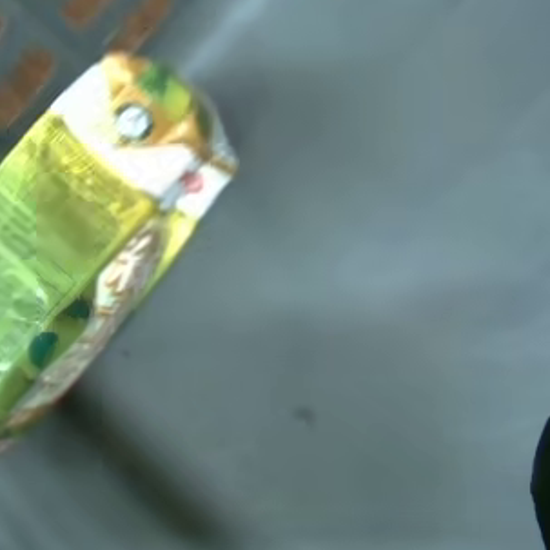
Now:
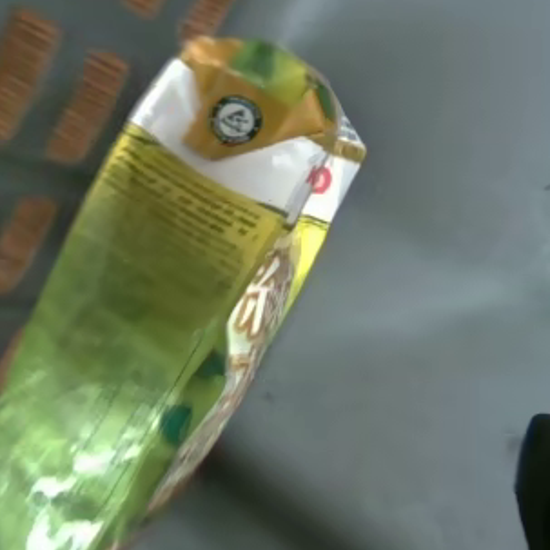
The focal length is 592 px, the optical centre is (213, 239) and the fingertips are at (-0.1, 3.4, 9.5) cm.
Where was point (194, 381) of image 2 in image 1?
[63, 316]
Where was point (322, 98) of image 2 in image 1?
[201, 120]
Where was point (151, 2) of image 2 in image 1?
[85, 17]
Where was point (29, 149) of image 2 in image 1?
out of view
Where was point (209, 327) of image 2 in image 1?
[83, 276]
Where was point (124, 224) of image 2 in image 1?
[30, 185]
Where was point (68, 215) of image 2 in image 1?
out of view
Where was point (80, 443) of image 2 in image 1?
out of view
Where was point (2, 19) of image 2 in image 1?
out of view
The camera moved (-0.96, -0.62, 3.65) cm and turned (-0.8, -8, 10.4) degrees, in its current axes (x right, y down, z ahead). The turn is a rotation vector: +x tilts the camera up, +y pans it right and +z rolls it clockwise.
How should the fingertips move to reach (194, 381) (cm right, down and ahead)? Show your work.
In image 1: (63, 316)
Lens distortion: small
Without the rotation = (63, 316) rotated by (0.8, 8, -10.4) degrees = (163, 324)
Parallax in y = 324 - 381 = -57 px
Pixels from centre = 324 - 239 = 85 px
Depth = (focal length * move down - pixels from centre * move ahead) / parallax = (592 * (-0.62) - 85 * 3.65) / (-57) = (-367.04 - 310.25) / (-57) = -677.29 / (-57) = 11.9 cm
Right of the camera = (x - centre x) * depth / focal length = (194 - 213) * 11.9 / 592 = -0.4 cm
Down from the camera = (y - centre y) * depth / focal length = (381 - 239) * 11.9 / 592 = 2.9 cm
Offset = (right, down, depth) - fingertips = (-0.4, 2.9, 11.9) - (-0.1, 3.4, 9.5) = (-0.3, -0.5, 2.4) cm
Between the fingers? no
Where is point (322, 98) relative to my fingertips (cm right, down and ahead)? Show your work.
In image 1: (201, 120)
Lens distortion: small
Without the rotation = (201, 120) rotated by (0.8, 8, -10.4) degrees = (261, 107)
Parallax in x = 261 - 322 = -61 px
Pixels from centre = 261 - 213 = 48 px
Depth = (focal length * move right - pixels from centre * move ahead) / parallax = (592 * (-0.96) - 48 * 3.65) / (-61) = (-568.32 - 175.2) / (-61) = -743.52 / (-61) = 12.2 cm
Right of the camera = (x - centre x) * depth / focal length = (322 - 213) * 12.2 / 592 = 2.2 cm
Down from the camera = (y - centre y) * depth / focal length = (98 - 239) * 12.2 / 592 = -2.9 cm
Offset = (right, down, depth) - fingertips = (2.2, -2.9, 12.2) - (-0.1, 3.4, 9.5) = (2.3, -6.3, 2.7) cm
Between the fingers? no
